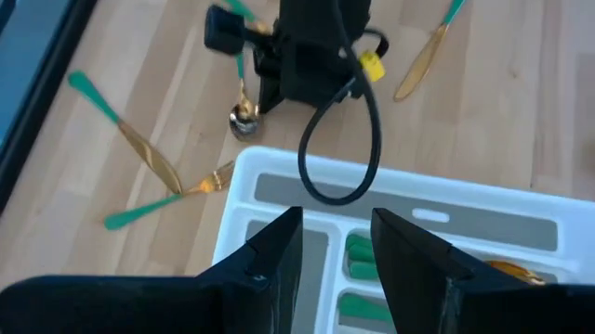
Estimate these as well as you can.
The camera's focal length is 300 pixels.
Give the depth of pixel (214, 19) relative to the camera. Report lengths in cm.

26.7 cm

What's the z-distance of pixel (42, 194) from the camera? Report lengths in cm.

36.7 cm

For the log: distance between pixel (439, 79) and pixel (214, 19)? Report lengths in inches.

11.2 in

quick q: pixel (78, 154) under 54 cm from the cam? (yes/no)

yes

